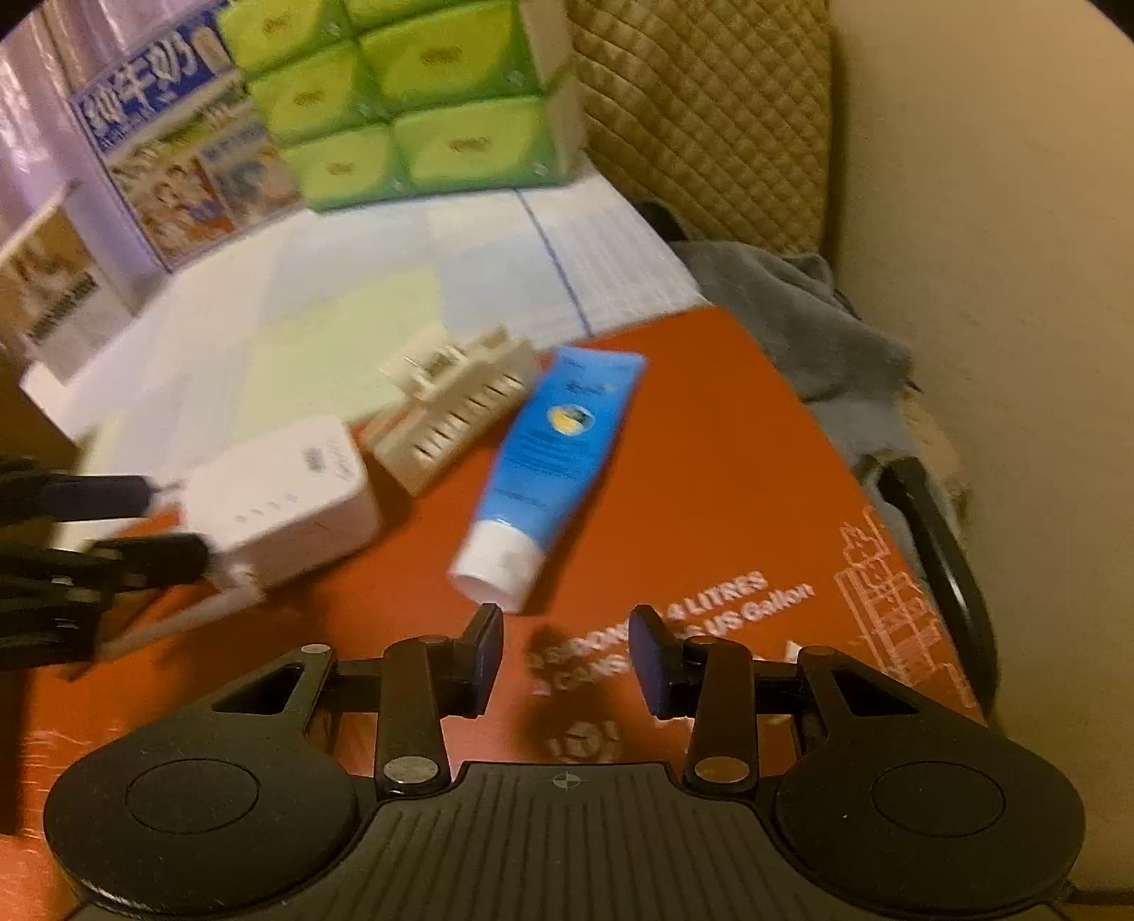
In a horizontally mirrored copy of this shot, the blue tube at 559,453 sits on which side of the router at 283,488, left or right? left
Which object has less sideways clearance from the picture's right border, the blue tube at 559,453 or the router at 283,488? the blue tube
